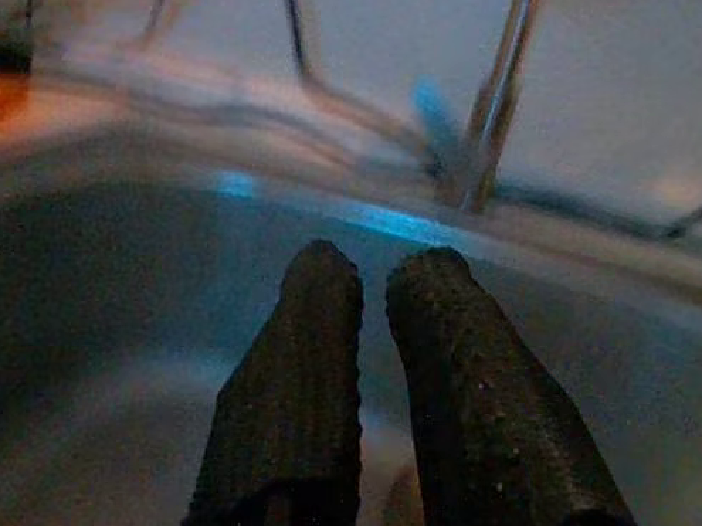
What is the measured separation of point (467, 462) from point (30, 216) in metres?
0.295

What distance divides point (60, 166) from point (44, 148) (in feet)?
0.084

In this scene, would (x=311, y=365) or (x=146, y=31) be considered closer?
(x=311, y=365)

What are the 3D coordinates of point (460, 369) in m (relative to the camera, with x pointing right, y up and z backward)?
(0.013, -0.013, -0.070)

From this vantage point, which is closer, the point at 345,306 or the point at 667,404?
the point at 345,306

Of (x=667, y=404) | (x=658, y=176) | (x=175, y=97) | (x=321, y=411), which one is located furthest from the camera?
(x=175, y=97)

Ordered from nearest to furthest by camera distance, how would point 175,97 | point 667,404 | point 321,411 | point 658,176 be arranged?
point 321,411, point 667,404, point 658,176, point 175,97

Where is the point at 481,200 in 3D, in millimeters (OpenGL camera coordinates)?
(81, 40, -353)

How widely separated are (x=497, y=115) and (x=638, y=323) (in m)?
0.143

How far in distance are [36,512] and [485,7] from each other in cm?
39.1

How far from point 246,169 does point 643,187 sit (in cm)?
26.3

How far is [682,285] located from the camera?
0.331 meters

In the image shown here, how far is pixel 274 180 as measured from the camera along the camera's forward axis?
362mm

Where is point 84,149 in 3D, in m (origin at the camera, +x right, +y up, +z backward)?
(-0.169, 0.072, -0.351)

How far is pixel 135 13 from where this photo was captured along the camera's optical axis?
413mm

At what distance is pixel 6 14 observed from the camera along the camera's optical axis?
0.426 meters

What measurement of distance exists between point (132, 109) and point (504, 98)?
0.916 feet

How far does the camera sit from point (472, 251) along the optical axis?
33.3 cm

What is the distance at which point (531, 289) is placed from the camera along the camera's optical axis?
0.326 m

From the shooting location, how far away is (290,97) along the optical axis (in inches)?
16.23

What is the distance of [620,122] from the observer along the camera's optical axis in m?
0.361

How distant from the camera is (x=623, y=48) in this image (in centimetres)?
34.1

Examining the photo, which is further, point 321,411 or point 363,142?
point 363,142
